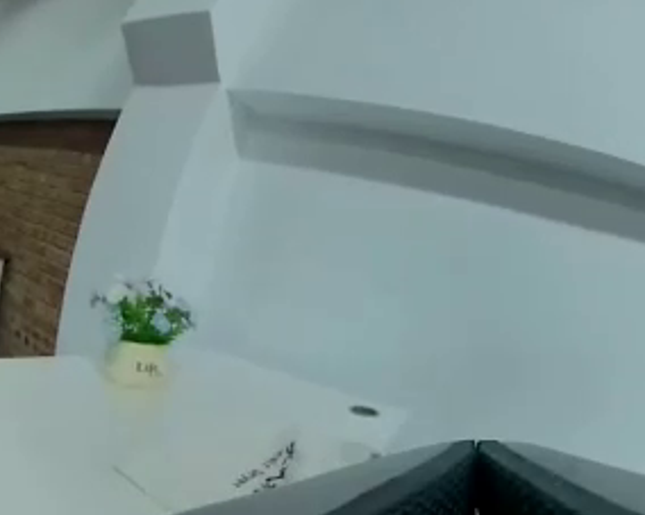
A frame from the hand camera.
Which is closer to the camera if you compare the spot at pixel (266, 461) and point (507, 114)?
The spot at pixel (266, 461).
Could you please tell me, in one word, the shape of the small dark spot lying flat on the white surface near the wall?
Oval
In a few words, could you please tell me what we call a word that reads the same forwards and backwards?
A palindrome
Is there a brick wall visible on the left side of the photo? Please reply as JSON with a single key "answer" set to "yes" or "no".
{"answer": "yes"}
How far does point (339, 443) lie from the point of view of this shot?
Roughly 0.561 metres.
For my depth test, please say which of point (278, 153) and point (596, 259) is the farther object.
Point (278, 153).
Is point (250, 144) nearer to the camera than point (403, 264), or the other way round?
Point (403, 264).
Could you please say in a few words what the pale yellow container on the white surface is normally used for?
Holding flowers or plants
